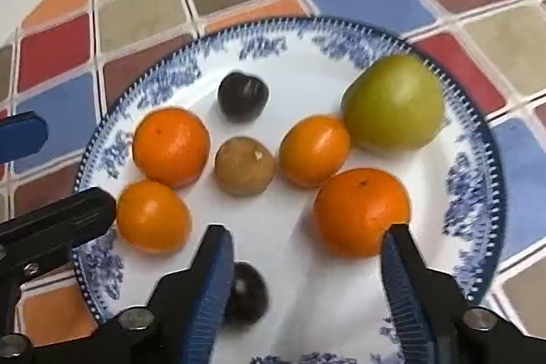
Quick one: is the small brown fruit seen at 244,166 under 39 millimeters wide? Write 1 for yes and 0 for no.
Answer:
1
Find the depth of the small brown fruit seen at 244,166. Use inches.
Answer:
7.8 inches
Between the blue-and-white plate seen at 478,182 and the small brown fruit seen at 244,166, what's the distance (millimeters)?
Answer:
110 millimeters
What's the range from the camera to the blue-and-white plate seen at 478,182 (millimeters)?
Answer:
195 millimeters
